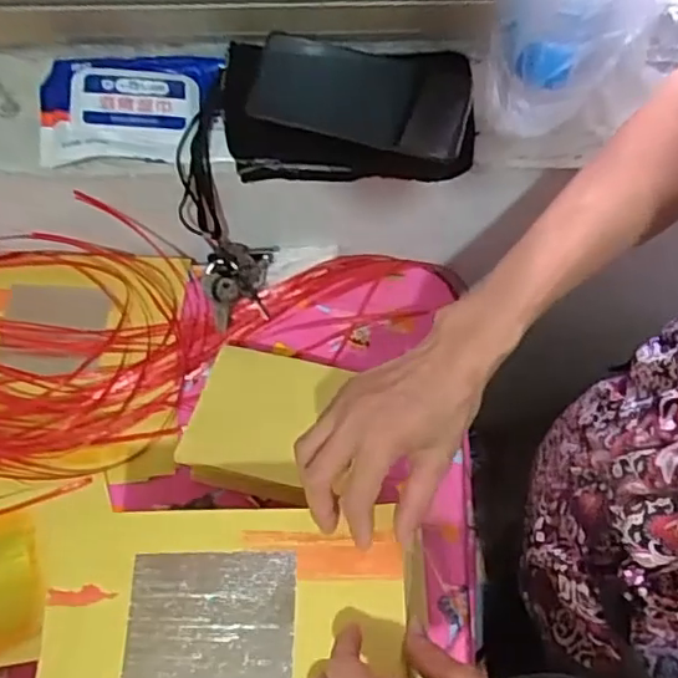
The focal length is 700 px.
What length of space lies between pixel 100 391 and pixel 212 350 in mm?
107

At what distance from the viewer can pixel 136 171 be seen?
0.587m

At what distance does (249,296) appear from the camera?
65.9cm

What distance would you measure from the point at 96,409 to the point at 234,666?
0.991 ft

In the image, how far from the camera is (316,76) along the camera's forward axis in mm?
610

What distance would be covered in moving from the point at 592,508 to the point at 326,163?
321 millimetres

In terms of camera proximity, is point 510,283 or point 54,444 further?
point 54,444

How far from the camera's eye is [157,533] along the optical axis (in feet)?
1.505

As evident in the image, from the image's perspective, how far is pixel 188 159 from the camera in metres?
0.581

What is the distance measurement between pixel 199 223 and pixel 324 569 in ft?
1.080

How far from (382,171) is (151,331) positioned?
10.63 inches

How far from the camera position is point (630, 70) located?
516 mm

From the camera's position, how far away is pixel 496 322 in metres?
0.421

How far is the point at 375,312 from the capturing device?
25.86 inches

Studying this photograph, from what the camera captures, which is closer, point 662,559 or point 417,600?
point 662,559

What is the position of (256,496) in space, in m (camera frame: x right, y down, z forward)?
(-0.071, 0.137, 0.605)

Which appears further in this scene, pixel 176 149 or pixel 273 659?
pixel 176 149

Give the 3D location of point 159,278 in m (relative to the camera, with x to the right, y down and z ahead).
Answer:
(-0.175, -0.059, 0.698)

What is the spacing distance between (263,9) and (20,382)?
1.282 feet

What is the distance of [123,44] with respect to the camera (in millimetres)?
605

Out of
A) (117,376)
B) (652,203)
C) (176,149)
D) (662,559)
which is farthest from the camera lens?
(117,376)

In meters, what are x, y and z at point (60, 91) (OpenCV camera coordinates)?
(-0.229, -0.204, 0.596)

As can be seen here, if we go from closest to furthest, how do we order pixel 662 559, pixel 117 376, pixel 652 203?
pixel 662 559 < pixel 652 203 < pixel 117 376
